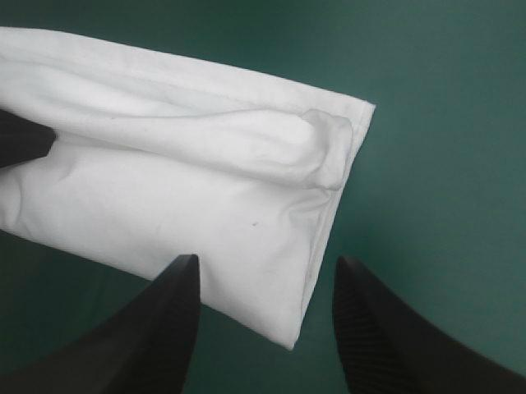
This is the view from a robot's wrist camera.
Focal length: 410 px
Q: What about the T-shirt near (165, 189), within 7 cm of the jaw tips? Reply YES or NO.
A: NO
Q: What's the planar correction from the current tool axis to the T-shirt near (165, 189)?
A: left by 6.1 cm / down by 2.2 cm
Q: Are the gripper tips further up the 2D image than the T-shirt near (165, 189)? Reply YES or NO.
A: NO
